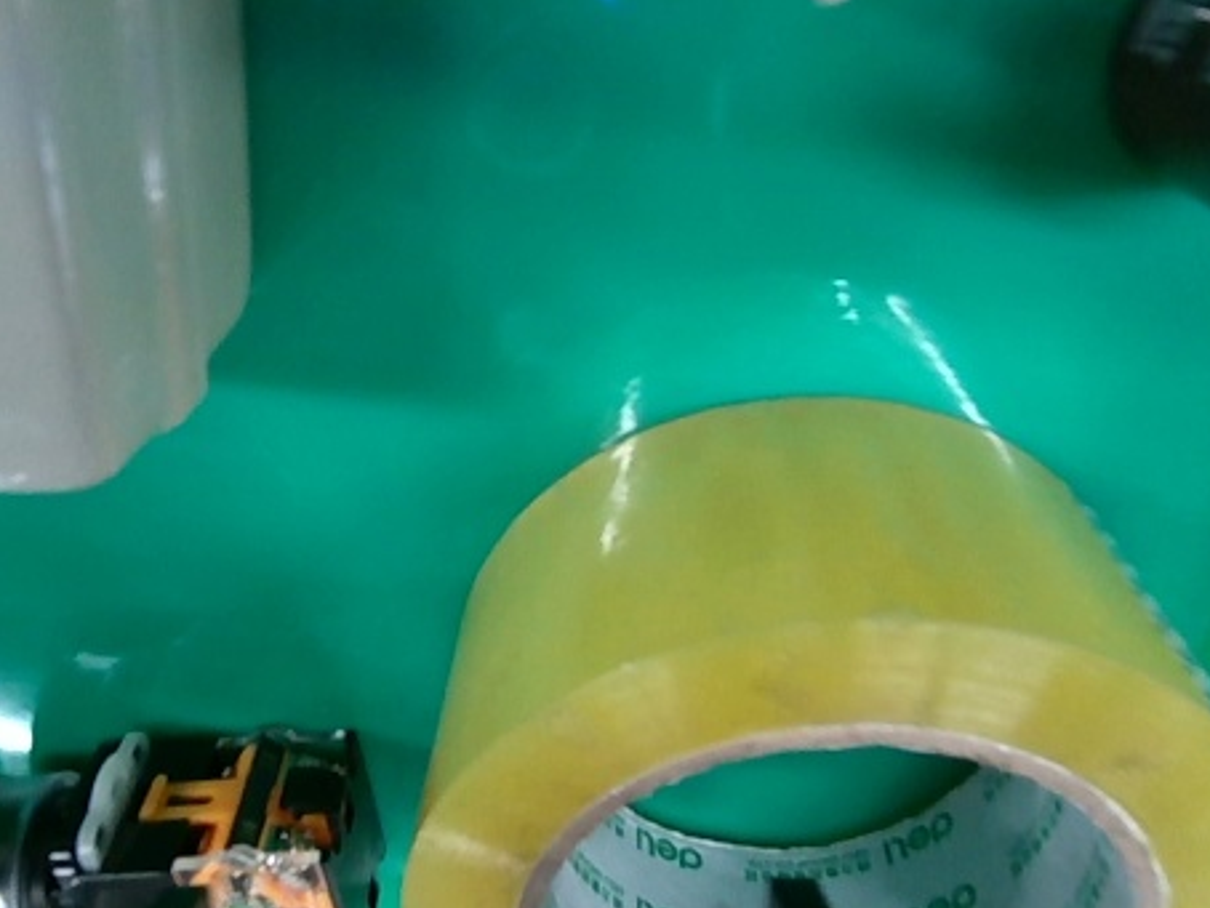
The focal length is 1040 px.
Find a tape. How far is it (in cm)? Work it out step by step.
Position in the image: (822, 573)
Edges: (420, 837), (1202, 683)
Apparent size = √((1202 − 420)² + (837 − 683)²) = 797 px
True size ≈ 9.0 cm
Distance from the camera = focal length × true size / apparent size = 1040 × 9.0 / 797 = 11.7 cm
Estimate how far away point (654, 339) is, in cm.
13.9
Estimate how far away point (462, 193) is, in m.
0.129
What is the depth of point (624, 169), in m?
0.126
